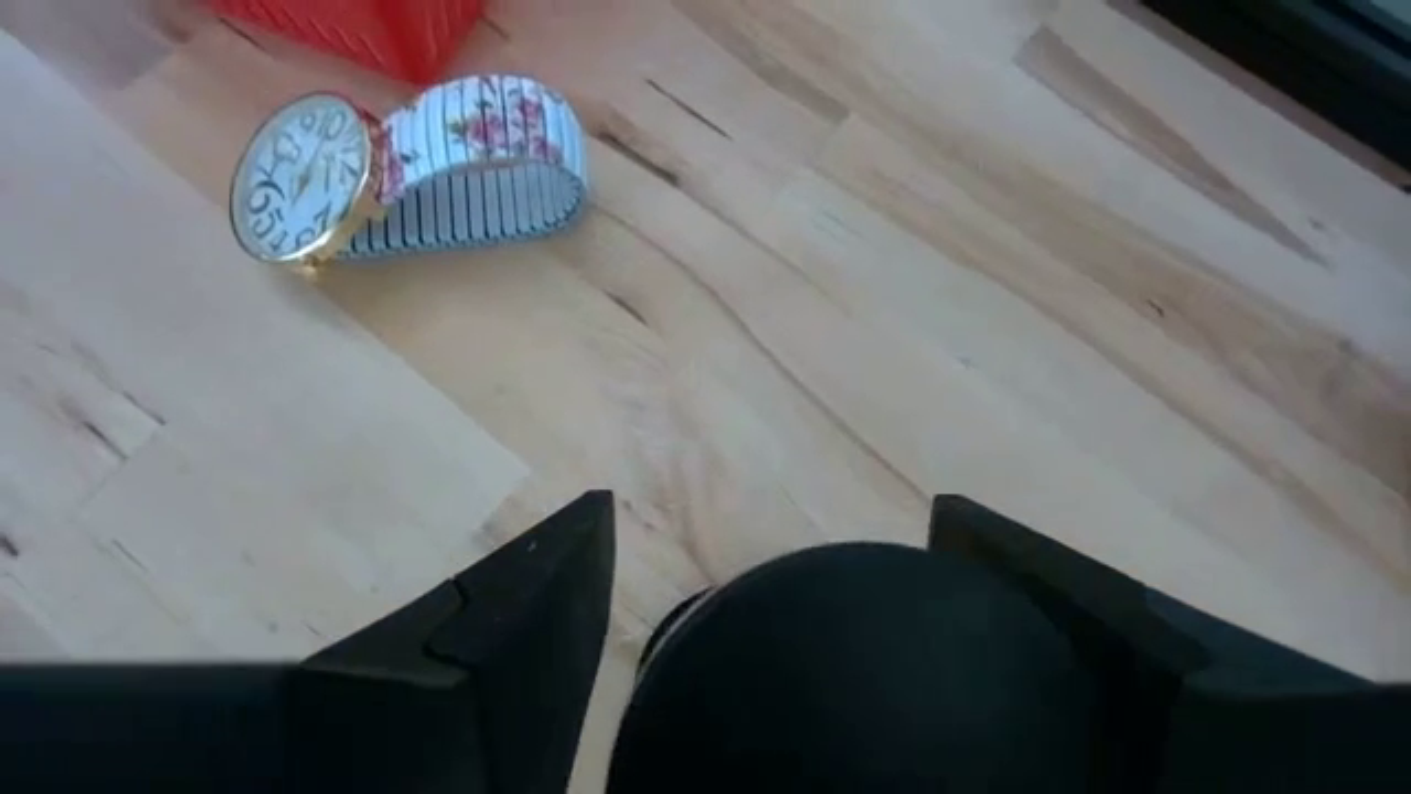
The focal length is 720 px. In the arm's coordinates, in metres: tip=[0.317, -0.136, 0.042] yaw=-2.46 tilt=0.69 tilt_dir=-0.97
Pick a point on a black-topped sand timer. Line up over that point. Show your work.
Black-topped sand timer: at (858, 660)
Where the gripper would land: (735, 560)
Gap right in the image ≈ 0.001 m
Gap up in the image ≈ -0.020 m
Image right, in the arm's axes = (cos(yaw), sin(yaw)) = (cos(-2.46), sin(-2.46)) = (-0.777, -0.630)
Image up, in the arm's axes = (-sin(yaw), cos(yaw)) = (0.630, -0.777)
Move = gap right × image right + gap up × image up = 0.001 × (-0.777, -0.630) + (-0.020) × (0.630, -0.777) = (-0.013, 0.015) m
Goal = tip + move = (0.317, -0.136) + (-0.013, 0.015) = (0.304, -0.121) m
Length of the move = √((-0.013)² + 0.015²) = 0.01985 m
Lined up to begin with (within 0.02 m)? 0.01985 < 0.02, so yes
